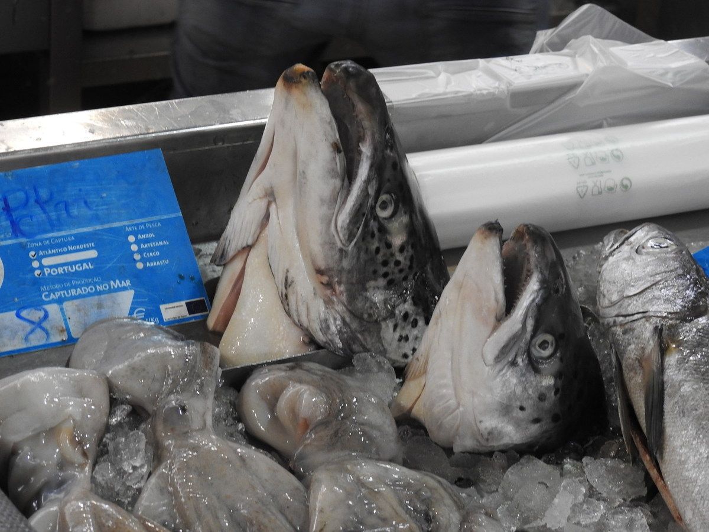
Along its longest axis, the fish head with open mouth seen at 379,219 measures 7.5 inches.
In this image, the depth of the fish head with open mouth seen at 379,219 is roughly 27.5 inches.
